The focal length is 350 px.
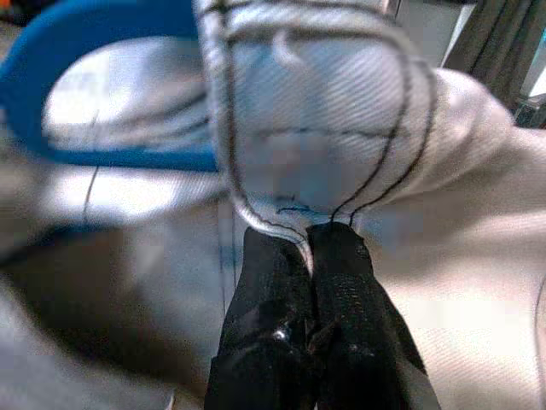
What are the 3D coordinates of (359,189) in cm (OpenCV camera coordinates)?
(1.8, -0.2, 7.1)

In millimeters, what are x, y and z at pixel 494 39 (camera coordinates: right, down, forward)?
(598, -434, 933)

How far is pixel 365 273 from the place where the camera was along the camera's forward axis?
2.66 inches

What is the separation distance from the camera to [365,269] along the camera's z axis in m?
0.07

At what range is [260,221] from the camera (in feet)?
0.25

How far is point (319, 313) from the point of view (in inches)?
2.45

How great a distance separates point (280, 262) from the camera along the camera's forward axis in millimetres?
69

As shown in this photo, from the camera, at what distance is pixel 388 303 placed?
0.212 feet

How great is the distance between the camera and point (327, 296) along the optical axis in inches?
2.49

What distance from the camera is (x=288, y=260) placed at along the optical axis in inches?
2.75

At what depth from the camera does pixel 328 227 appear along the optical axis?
0.07m

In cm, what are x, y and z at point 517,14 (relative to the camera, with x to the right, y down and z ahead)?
(62.4, -47.5, 88.5)
